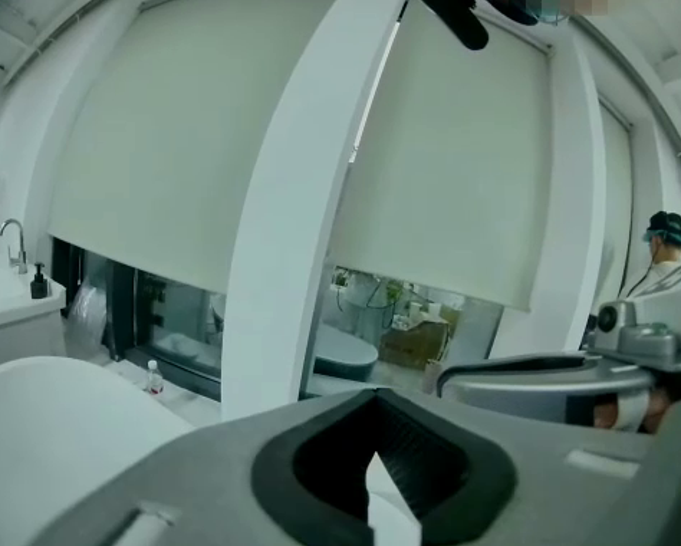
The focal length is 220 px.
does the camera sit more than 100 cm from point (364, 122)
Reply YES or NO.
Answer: NO
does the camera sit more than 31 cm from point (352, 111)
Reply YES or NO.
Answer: YES
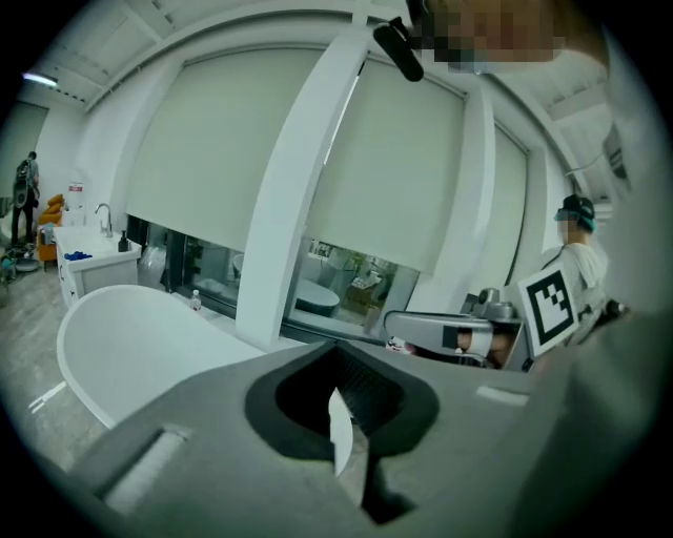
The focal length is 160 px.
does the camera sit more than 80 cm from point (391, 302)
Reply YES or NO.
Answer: YES
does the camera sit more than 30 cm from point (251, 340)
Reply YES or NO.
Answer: YES
